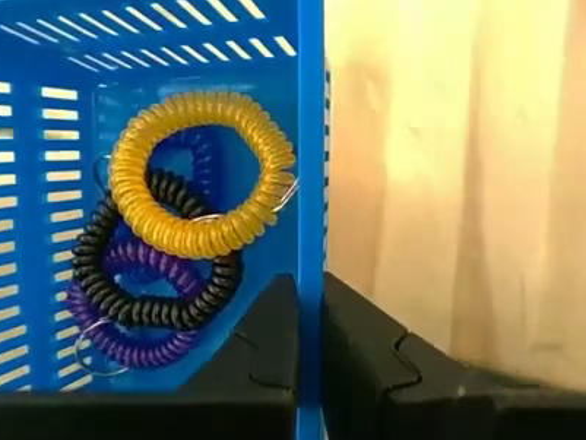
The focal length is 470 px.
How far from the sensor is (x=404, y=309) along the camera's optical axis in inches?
11.22

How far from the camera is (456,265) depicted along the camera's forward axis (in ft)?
0.917

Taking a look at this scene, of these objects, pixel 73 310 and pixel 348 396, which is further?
pixel 73 310

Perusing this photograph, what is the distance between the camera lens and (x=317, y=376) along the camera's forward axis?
0.313ft

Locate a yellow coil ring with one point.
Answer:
(200, 174)

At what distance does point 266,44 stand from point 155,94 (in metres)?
0.053

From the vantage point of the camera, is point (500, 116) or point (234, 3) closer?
point (234, 3)

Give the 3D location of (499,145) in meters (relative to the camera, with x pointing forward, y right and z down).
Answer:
(0.273, 0.116, -0.042)

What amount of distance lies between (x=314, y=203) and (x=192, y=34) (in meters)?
0.068

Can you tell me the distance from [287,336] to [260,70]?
9.9cm

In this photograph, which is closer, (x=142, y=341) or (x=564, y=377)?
(x=142, y=341)

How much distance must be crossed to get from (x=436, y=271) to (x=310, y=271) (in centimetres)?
20.5

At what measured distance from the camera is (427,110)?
27.8 centimetres

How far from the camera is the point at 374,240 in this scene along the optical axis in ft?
0.937

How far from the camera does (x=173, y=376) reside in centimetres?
16.7

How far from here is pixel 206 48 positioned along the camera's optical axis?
138 millimetres

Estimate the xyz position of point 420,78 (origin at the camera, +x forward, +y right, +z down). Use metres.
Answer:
(0.278, 0.073, -0.083)

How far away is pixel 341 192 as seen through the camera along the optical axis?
287 millimetres
